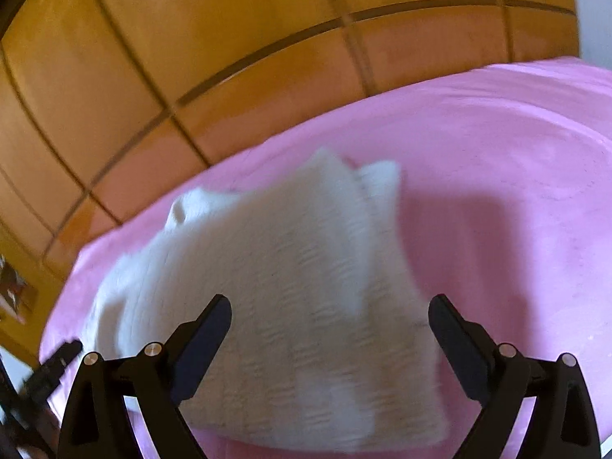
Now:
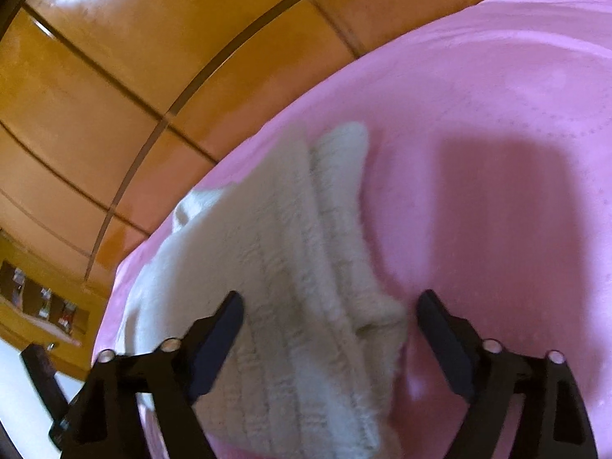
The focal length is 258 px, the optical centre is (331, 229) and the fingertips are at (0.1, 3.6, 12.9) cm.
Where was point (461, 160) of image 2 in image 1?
[471, 209]
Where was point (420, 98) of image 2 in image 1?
[438, 148]
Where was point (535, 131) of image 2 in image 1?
[529, 193]
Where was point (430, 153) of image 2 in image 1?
[446, 198]
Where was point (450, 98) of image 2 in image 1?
[463, 154]
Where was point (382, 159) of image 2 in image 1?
[406, 195]
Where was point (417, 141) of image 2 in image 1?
[435, 187]
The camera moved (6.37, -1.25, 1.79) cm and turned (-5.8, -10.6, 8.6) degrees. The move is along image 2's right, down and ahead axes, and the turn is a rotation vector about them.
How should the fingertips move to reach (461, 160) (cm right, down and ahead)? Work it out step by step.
Match in image 1: (471, 209)
Lens distortion: too large to triangulate
Depth by eye ≈ 14.6 cm
Right of the camera ≈ 8.3 cm
Down from the camera ≈ -4.4 cm
Offset = (right, down, depth) − fingertips = (8.3, -4.4, 14.6) − (0.1, 3.6, 12.9) = (8.2, -8.0, 1.7) cm
Would the fingertips close on that exact spot? no
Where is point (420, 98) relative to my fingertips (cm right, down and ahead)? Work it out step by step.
Match in image 1: (438, 148)
Lens distortion: significant, but it mostly cancels in the depth
Corrected for the turn = (438, 148) rotated by (5.8, 10.6, -8.6) degrees = (488, 87)
Parallax in x = 488 − 420 = 68 px
Pixels from centre = 488 − 331 = 157 px
Depth = (focal length × move right − pixels from centre × move ahead) / parallax = (258 × 6.37 − 157 × 1.79) / 68 = (1643.46 − 281.03) / 68 = 1362.43 / 68 = 20.0 cm
Right of the camera ≈ 8.1 cm
Down from the camera ≈ -11.8 cm
Offset = (right, down, depth) − fingertips = (8.1, -11.8, 20.0) − (0.1, 3.6, 12.9) = (8.0, -15.4, 7.1) cm
Would the fingertips close on that exact spot? no
